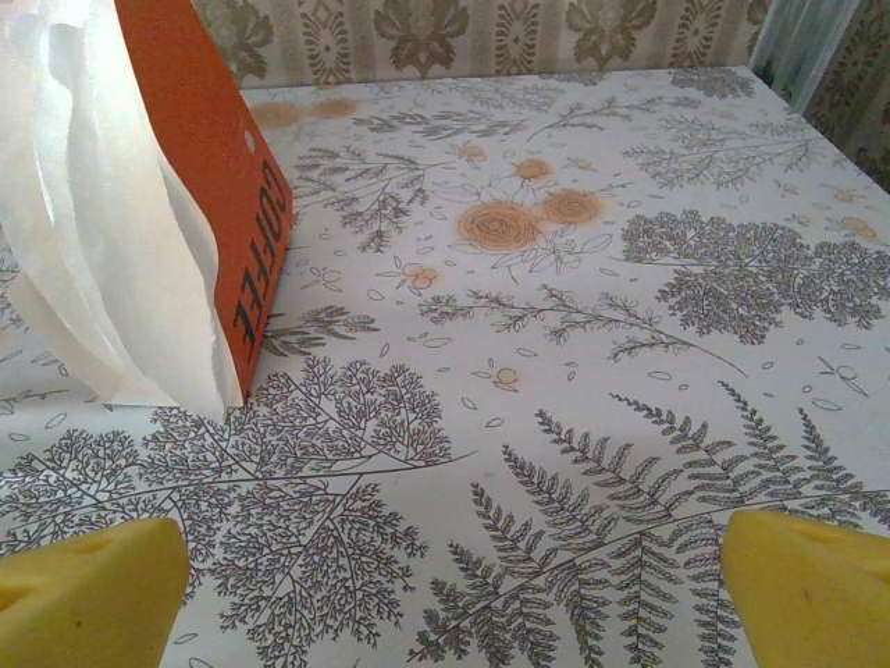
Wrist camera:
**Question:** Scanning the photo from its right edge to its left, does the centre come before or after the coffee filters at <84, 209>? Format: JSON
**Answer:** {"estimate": "before"}

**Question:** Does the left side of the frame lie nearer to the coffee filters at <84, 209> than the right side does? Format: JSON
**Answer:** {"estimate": "yes"}

